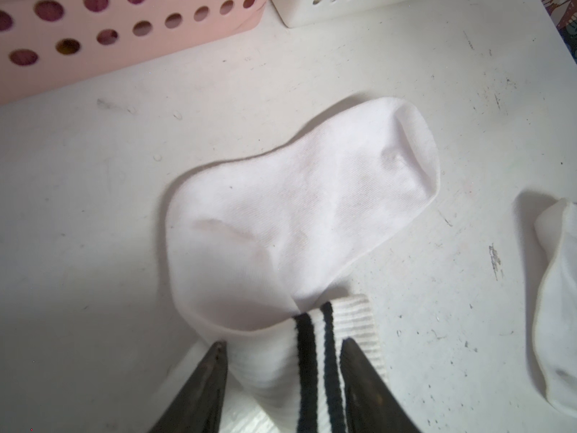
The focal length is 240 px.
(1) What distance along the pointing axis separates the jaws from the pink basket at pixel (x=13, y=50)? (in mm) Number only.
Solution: 38
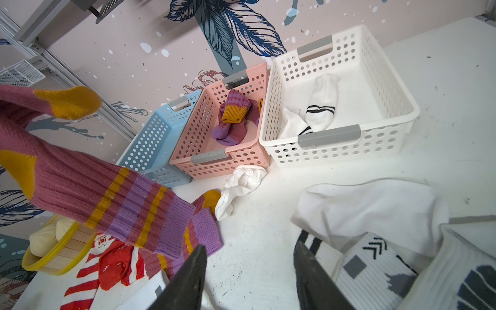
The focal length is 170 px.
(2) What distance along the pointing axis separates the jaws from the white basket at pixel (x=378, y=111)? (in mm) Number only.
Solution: 263
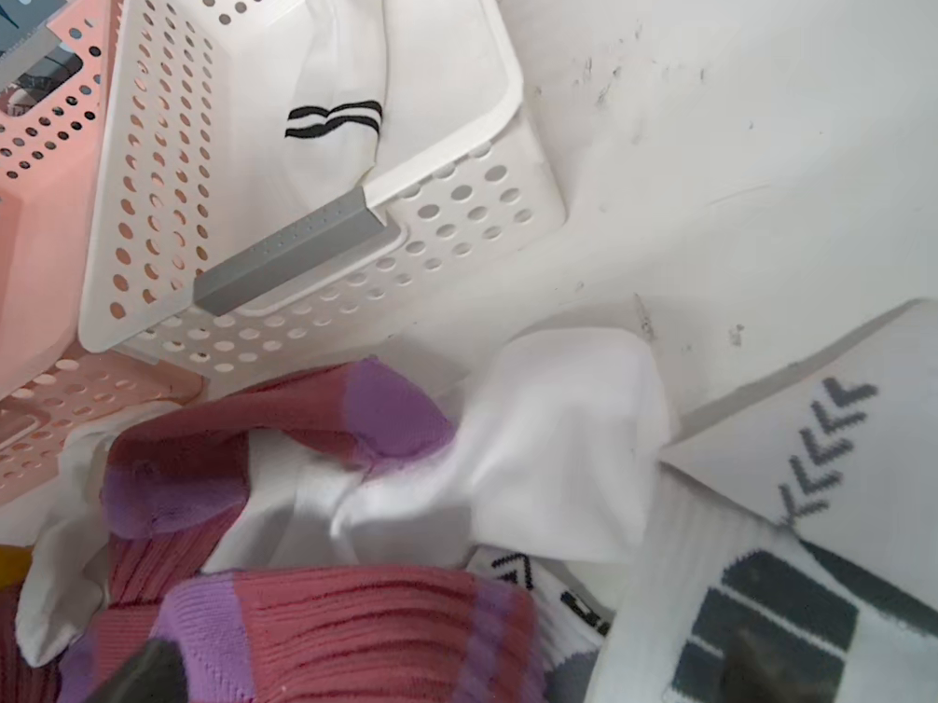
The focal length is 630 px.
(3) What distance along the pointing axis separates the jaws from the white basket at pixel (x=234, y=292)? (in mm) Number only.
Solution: 158
